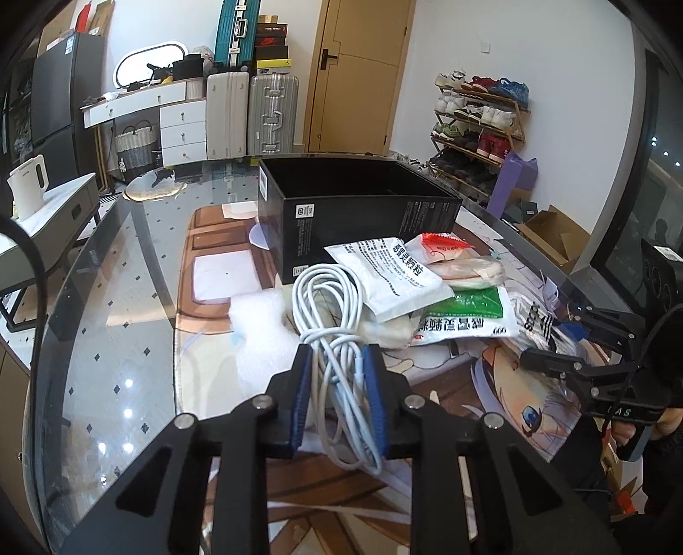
Query: Are the camera and the white foil sachet at (393, 273) separated by more than 0.3 metres?
Result: no
Query: Say how far the printed desk mat at (504, 397) is from the surface at (444, 306). I need it in meters. Leave out the unit.
Result: 0.08
Query: Can you estimate how far the open black cardboard box at (363, 217) is from the white foil sachet at (393, 273)? I need it in meters. Leave out the unit.
Result: 0.05
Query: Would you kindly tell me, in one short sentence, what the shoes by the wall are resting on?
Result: The shoes are on a multi-tiered rack.
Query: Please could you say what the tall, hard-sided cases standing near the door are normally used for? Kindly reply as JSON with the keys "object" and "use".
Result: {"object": "suitcase", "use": "carrying clothes and belongings when travelling"}
Query: Estimate the distance from the camera to the open black cardboard box at (363, 217). I need it in meters. Leave out the unit.
Result: 0.20
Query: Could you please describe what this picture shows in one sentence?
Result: A black gripper holds a coiled white cable over a glass table with a printed mat, an open black box and several small packets, in a room with suitcases, a shoe rack and a wooden door.
